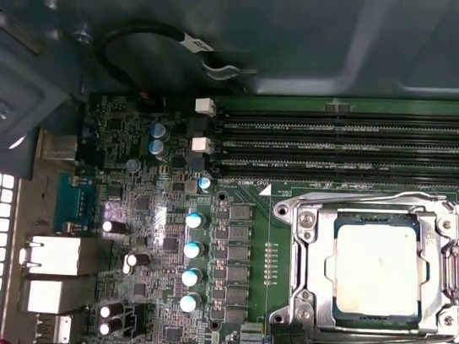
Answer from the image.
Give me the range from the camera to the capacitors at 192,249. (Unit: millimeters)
Around 166 millimeters.
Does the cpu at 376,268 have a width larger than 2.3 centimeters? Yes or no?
Yes.
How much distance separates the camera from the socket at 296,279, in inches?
About 6.6 inches from the camera.
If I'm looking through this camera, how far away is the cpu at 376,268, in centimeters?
The camera is 16.2 centimeters from the cpu at 376,268.
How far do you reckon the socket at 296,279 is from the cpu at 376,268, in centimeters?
That's roughly 3.9 centimeters.
